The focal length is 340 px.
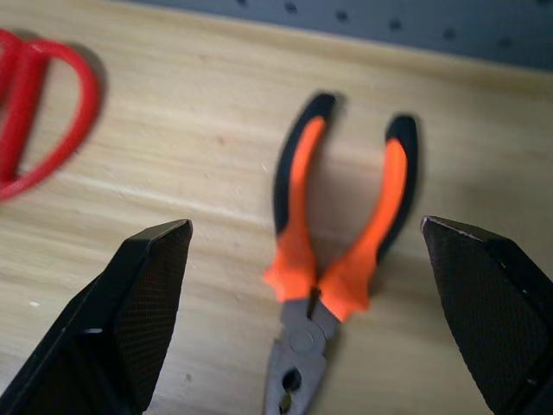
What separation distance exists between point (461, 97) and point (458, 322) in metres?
0.12

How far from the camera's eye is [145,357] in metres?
0.07

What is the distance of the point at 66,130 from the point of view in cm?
16.9

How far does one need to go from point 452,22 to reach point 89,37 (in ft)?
0.58

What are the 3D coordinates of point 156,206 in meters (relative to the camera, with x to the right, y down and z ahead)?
(-0.054, -0.001, 0.158)

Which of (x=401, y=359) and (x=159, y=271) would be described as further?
(x=401, y=359)

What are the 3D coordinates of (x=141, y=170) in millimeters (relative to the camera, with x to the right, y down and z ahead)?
(-62, -17, 162)

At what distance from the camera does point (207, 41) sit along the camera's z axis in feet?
0.57

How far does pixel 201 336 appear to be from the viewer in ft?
0.48

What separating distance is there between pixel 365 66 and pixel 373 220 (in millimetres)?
79

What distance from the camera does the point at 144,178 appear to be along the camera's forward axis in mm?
161

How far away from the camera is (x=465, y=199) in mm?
150

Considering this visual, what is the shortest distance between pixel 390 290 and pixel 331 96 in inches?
3.61

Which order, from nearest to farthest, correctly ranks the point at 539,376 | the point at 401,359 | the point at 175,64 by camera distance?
the point at 539,376, the point at 401,359, the point at 175,64

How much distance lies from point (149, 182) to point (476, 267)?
0.14 m

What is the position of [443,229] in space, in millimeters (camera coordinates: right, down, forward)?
(46, 6, 92)

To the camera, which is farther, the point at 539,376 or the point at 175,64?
the point at 175,64

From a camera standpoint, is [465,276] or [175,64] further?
[175,64]

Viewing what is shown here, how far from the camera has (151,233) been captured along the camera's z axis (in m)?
0.08

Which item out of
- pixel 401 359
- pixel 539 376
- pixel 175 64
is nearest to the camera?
pixel 539 376

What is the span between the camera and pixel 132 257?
0.07 meters

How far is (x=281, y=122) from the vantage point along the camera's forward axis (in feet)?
0.54
